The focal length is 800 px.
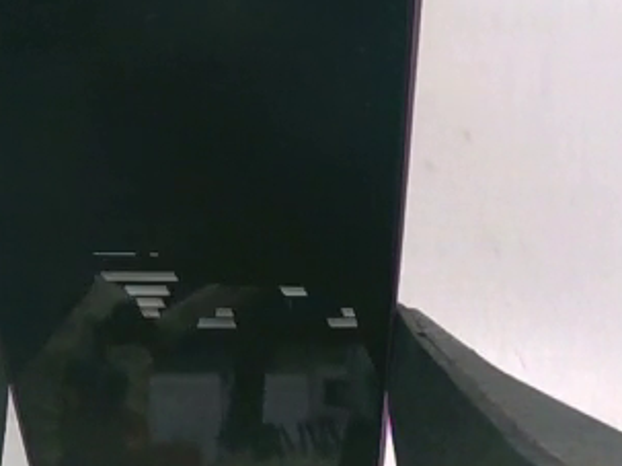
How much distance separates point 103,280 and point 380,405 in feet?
0.187

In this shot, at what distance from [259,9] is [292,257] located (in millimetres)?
41

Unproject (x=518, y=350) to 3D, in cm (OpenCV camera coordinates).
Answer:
(6.5, 3.7, 26.3)

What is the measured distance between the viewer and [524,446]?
8.8 cm

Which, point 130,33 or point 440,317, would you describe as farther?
point 440,317

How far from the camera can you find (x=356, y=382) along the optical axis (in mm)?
146

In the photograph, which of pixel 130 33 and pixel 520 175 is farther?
pixel 520 175

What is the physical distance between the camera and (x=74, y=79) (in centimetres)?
11.4

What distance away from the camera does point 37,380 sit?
0.455ft

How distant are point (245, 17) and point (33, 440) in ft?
0.289

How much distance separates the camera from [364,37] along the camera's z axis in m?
0.116

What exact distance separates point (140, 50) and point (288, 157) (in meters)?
0.027

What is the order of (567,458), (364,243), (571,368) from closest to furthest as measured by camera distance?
(567,458) < (364,243) < (571,368)

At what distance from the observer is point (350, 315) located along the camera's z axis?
0.455ft

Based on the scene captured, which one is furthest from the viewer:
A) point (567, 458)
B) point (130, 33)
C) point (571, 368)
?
point (571, 368)

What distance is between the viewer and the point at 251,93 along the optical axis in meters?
0.118

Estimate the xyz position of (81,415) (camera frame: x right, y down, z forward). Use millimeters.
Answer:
(-42, 34, 143)

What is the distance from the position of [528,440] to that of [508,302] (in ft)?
0.593

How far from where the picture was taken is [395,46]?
11.8cm

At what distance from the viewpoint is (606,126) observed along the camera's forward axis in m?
0.281

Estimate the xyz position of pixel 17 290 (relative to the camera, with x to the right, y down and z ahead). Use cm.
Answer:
(-4.9, 1.0, 13.0)

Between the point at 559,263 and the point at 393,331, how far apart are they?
14.3 centimetres

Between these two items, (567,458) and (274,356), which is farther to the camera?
(274,356)
